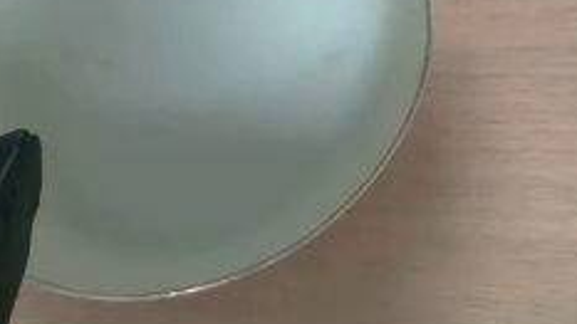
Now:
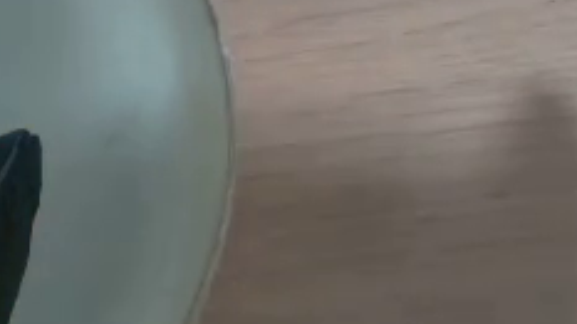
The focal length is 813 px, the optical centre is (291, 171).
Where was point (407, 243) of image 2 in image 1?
[523, 147]
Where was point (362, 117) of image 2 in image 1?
[502, 62]
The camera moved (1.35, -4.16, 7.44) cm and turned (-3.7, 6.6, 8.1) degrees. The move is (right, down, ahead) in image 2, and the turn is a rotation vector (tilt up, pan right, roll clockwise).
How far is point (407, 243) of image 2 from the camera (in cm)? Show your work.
In image 1: (523, 147)
Lens distortion: small
Corrected for the turn = (523, 147) rotated by (3.7, -6.6, -8.1) degrees = (417, 70)
Disparity in y = 70 - 243 = -173 px
Pixels from centre = 70 - 171 = -101 px
Depth = (focal length * move down - pixels from centre * move ahead) / disparity = (813 * (-4.16) - (-101) * 7.44) / (-173) = (-3382.08 - (-751.44)) / (-173) = -2630.64 / (-173) = 15.2 cm
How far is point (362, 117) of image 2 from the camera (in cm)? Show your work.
In image 1: (502, 62)
Lens distortion: small
Corrected for the turn = (502, 62) rotated by (3.7, -6.6, -8.1) degrees = (386, -11)
Disparity in y = -11 - 117 = -128 px
Pixels from centre = -11 - 171 = -182 px
Depth = (focal length * move down - pixels from centre * move ahead) / disparity = (813 * (-4.16) - (-182) * 7.44) / (-128) = (-3382.08 - (-1354.08)) / (-128) = -2028 / (-128) = 15.8 cm
